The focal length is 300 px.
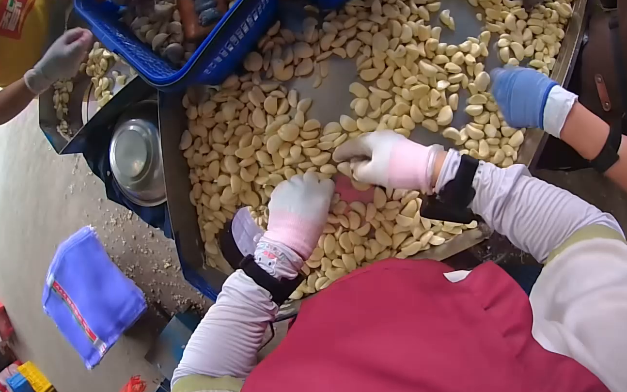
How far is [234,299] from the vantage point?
347mm

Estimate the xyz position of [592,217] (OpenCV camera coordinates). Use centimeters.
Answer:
(29.5, 3.0, 21.1)

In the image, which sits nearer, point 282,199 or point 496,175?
point 496,175

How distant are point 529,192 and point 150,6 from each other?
2.058 ft

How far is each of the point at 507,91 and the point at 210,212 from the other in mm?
502

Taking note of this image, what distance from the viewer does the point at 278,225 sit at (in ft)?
1.289

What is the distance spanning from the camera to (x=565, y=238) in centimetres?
23.2

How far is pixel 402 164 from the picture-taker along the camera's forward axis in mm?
328

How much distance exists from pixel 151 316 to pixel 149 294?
149mm

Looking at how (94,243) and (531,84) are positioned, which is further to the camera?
(94,243)

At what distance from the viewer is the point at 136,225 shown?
1377 millimetres

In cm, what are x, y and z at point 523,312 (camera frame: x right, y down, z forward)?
(13.0, 7.8, 14.4)

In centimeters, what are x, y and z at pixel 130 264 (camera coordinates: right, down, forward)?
(-105.4, 39.7, 142.6)

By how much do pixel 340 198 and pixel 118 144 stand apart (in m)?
0.417

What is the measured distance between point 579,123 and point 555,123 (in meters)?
0.036

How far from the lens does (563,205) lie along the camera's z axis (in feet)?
0.772

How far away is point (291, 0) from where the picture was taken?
427 mm

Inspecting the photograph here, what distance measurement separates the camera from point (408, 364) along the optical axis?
15.5cm

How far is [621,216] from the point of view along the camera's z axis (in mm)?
1140

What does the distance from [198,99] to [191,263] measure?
286mm
